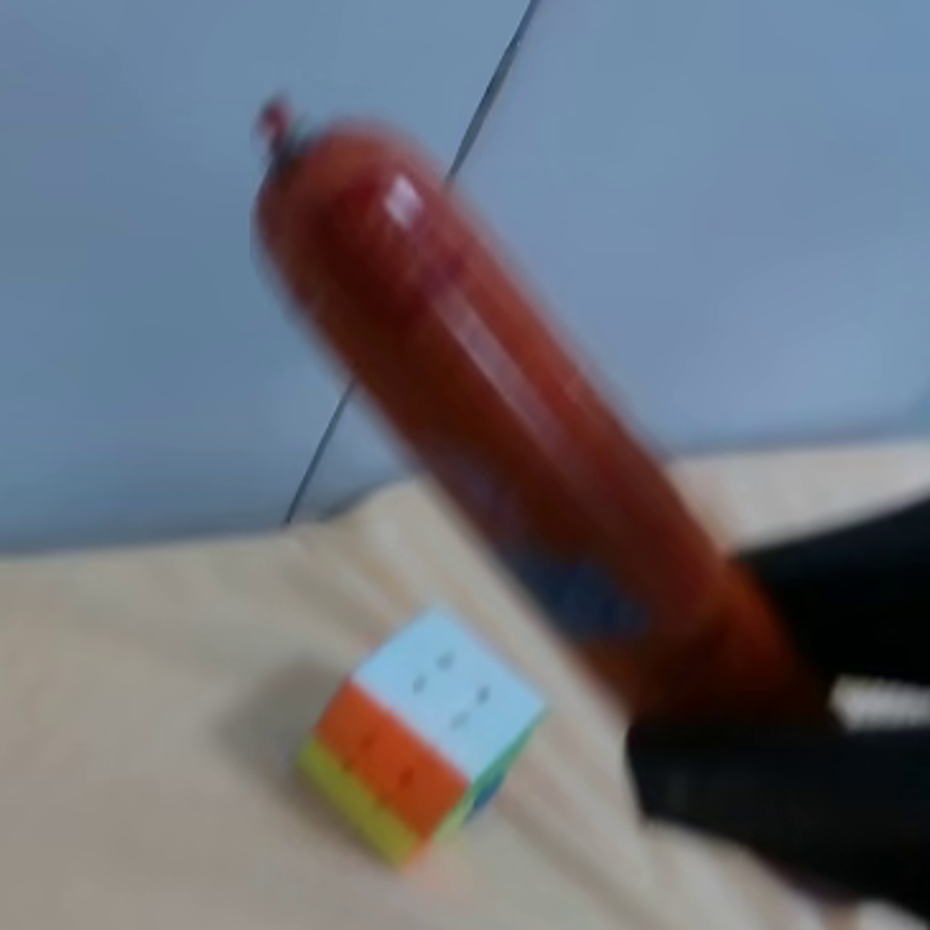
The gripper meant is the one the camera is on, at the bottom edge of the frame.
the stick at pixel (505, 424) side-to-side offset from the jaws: right by 32 mm
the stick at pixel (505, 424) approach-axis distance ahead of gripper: 103 mm
